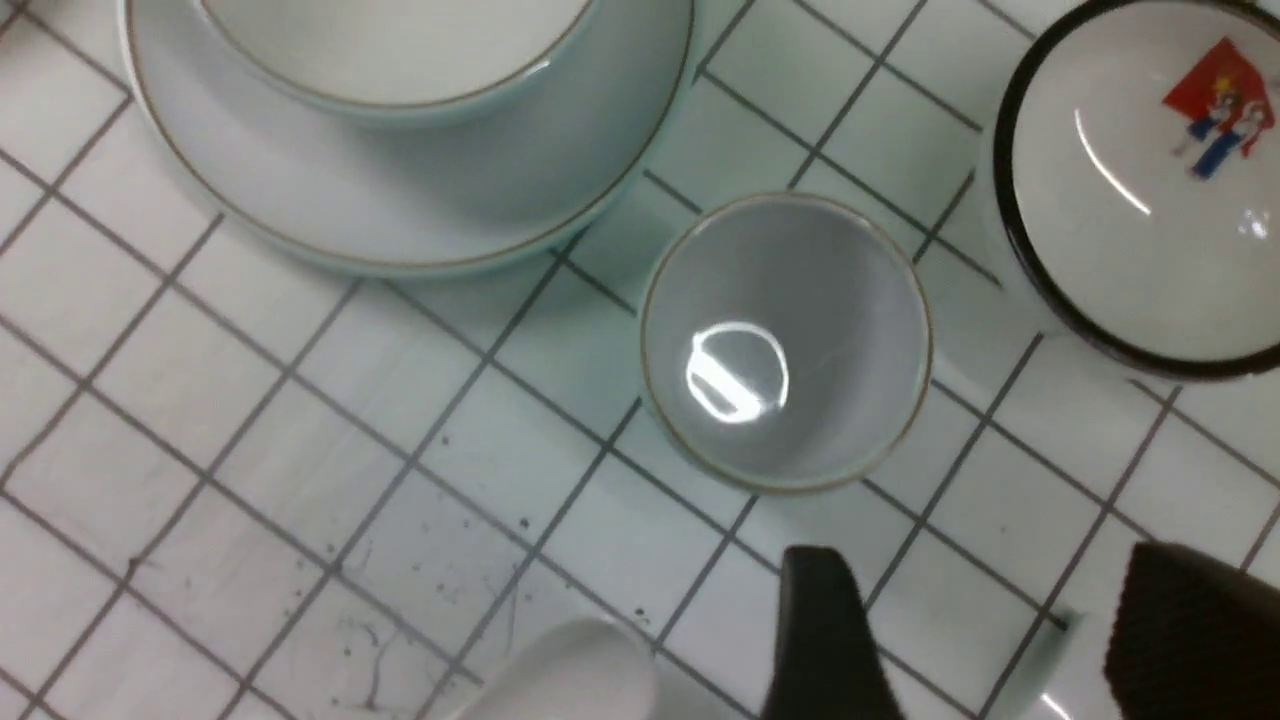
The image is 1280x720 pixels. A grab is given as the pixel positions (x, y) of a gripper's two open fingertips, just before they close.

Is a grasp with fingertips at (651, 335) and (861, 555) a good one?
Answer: No

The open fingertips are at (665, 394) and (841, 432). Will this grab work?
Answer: No

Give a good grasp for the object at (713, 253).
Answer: [[659, 237], [874, 482]]

